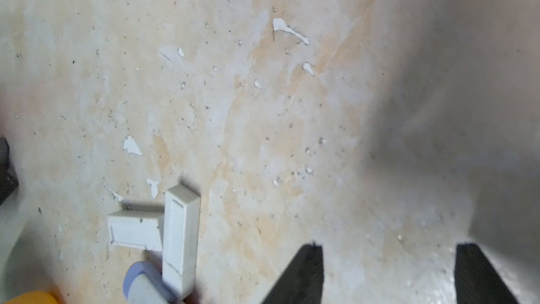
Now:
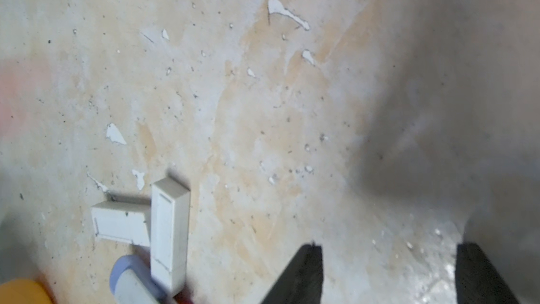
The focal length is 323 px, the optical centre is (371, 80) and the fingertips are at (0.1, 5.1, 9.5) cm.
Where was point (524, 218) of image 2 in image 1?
[498, 206]
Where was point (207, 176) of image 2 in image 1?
[217, 181]
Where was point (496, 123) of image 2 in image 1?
[471, 122]
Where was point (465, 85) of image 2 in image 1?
[444, 88]
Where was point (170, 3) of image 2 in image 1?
[186, 24]
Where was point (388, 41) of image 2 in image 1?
[377, 52]
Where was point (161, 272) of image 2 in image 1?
[172, 276]
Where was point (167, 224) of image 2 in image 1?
[178, 228]
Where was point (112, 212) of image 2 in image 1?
[127, 219]
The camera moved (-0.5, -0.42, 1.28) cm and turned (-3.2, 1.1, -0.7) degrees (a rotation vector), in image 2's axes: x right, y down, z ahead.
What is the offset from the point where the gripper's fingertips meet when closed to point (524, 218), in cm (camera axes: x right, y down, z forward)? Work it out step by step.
Same point in image 1: (498, 206)
Lens distortion: small
Without the rotation = (498, 206) rotated by (3.2, -1.1, 0.7) degrees = (487, 186)
Disparity in x = 487 - 524 = -37 px
Pixels from centre = 487 - 371 = 116 px
Depth = (focal length · move right - pixels from centre · move ahead) / disparity = (323 · (-0.5) - 116 · 1.28) / (-37) = (-161.5 - 148.48) / (-37) = -309.98 / (-37) = 8.4 cm
Right of the camera ≈ 4.0 cm
Down from the camera ≈ 3.3 cm
Offset = (right, down, depth) - fingertips = (4.0, 3.3, 8.4) - (0.1, 5.1, 9.5) = (3.9, -1.8, -1.1) cm
Between the fingers? no
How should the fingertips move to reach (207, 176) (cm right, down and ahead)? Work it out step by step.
Same point in image 1: (217, 181)
Lens distortion: small
Without the rotation = (217, 181) rotated by (3.2, -1.1, 0.7) degrees = (211, 160)
Disparity in y = 160 - 176 = -16 px
Pixels from centre = 160 - 80 = 80 px
Depth = (focal length · move down - pixels from centre · move ahead) / disparity = (323 · (-0.42) - 80 · 1.28) / (-16) = (-135.66 - 102.4) / (-16) = -238.06 / (-16) = 14.9 cm
Right of the camera ≈ -7.6 cm
Down from the camera ≈ 4.1 cm
Offset = (right, down, depth) - fingertips = (-7.6, 4.1, 14.9) - (0.1, 5.1, 9.5) = (-7.7, -1.0, 5.4) cm
Between the fingers? no
